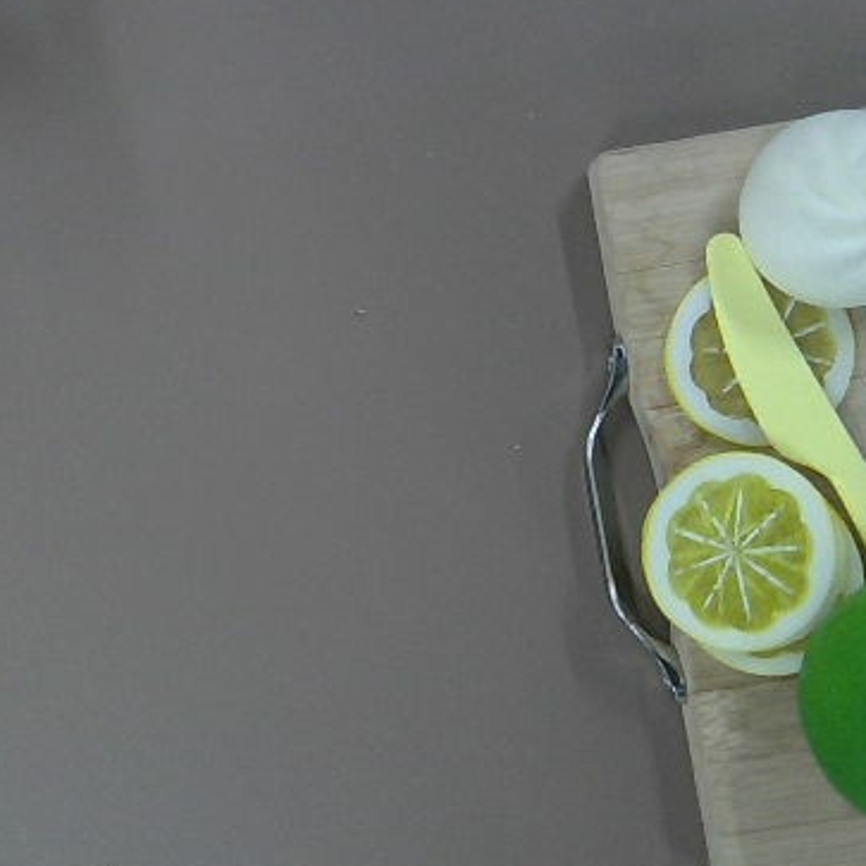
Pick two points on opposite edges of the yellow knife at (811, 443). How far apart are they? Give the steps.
True size ≈ 1.9 cm
Opposite edges: (788, 457), (841, 425)
Apparent size = √((841 - 788)² + (457 - 425)²) = 62 px
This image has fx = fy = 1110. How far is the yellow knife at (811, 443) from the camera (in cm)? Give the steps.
Distance from the camera = focal length · true size / apparent size = 1110 · 1.9 / 62 = 34.0 cm
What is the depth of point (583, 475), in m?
0.369
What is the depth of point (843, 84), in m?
0.373
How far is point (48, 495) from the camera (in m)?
0.381
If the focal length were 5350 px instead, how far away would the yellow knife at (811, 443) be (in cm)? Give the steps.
Distance from the camera = focal length · true size / apparent size = 5350 · 1.9 / 62 = 164.0 cm
